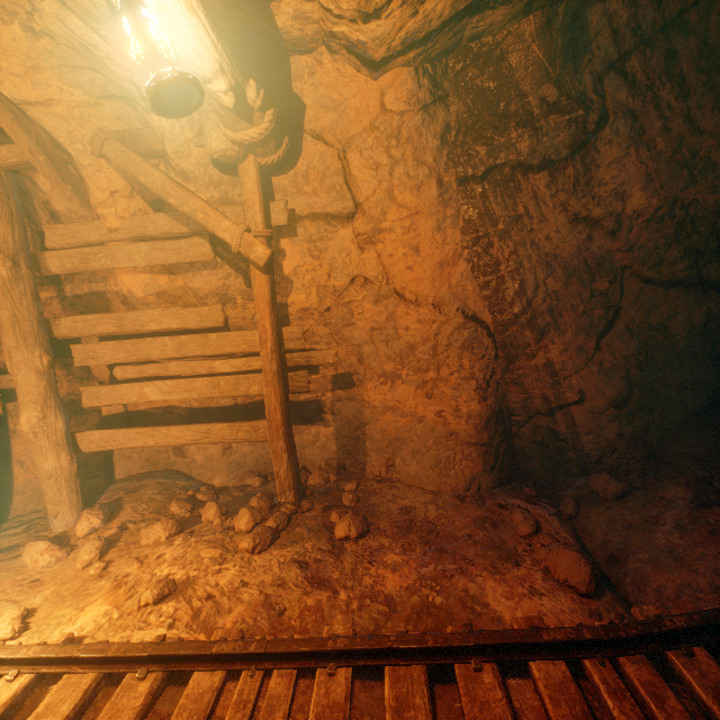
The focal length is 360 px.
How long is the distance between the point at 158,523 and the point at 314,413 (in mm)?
2029

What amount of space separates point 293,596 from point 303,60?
466 centimetres

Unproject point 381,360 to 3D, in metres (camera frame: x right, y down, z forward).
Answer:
(0.26, 0.01, 4.31)

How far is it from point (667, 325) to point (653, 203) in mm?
1354

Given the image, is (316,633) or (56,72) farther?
(56,72)

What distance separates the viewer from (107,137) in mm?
3242

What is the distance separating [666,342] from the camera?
4.02 meters

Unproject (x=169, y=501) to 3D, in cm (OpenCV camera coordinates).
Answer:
(-237, 175, 447)

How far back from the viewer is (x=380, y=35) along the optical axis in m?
2.75

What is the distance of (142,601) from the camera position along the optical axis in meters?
2.79

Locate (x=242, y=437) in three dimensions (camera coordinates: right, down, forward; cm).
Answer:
(-134, 88, 410)

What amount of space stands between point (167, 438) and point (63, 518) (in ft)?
4.70

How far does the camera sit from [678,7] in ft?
10.7

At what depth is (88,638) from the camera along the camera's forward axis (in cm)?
260

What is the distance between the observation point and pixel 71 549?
12.0ft

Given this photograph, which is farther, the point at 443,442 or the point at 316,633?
the point at 443,442

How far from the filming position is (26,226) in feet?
12.6

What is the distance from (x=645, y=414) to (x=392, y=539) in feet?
9.53

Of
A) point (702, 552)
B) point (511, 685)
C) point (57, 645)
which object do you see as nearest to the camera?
point (511, 685)

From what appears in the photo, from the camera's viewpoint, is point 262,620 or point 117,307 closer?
point 262,620

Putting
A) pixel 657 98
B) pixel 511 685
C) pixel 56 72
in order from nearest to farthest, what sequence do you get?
pixel 511 685, pixel 56 72, pixel 657 98

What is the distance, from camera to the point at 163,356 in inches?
158

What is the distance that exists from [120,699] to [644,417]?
15.8 ft
